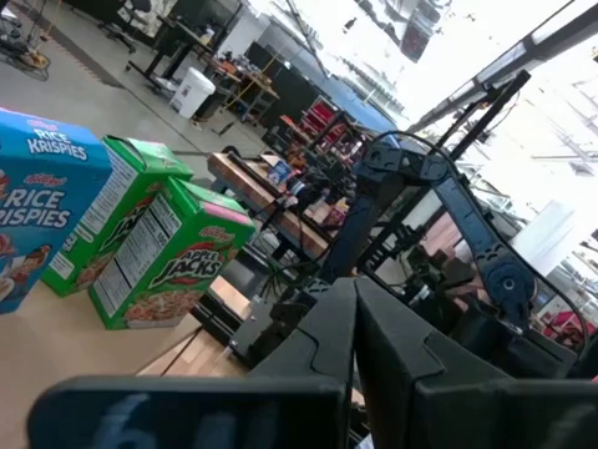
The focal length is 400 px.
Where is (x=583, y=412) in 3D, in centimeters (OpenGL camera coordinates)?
(2.5, -1.7, -3.4)

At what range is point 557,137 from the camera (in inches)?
155.96

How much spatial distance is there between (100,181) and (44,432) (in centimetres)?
23.2

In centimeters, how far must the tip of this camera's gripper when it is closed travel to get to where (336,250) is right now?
53.0

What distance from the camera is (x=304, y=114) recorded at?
494.6 centimetres

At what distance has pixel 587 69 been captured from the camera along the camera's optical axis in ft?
10.449

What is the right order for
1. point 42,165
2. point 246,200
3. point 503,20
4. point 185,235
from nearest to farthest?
point 42,165
point 185,235
point 246,200
point 503,20

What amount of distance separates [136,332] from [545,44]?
8.666 feet

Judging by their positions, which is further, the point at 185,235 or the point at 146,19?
the point at 146,19

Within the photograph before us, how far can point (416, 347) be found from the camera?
0.067 m

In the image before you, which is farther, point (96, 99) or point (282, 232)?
point (96, 99)

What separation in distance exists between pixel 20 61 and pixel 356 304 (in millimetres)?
4128

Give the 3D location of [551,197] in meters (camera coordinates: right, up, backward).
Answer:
(2.790, 0.298, -4.293)

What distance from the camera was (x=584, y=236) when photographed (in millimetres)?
4152

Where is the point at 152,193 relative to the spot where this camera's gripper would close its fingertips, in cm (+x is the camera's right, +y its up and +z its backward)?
(-12.1, 4.2, -18.8)

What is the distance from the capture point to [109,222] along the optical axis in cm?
28.6

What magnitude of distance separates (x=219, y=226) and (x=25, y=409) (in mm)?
159

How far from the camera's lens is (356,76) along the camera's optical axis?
4.655 meters

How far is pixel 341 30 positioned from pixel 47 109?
3.150 metres

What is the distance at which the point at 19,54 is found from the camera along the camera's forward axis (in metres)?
3.359

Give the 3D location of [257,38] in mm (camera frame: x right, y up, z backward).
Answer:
(-492, 2222, -4843)

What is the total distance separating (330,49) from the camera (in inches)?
184.06

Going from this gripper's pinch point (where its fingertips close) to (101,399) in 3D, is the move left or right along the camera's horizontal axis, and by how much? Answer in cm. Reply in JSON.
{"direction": "left", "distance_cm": 3.3}

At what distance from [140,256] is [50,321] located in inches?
2.81

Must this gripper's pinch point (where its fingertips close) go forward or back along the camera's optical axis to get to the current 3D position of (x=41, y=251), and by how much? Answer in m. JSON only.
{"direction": "forward", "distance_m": 0.141}

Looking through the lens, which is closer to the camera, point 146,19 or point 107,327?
point 107,327

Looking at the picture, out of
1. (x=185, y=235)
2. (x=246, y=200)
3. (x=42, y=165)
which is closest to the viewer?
(x=42, y=165)
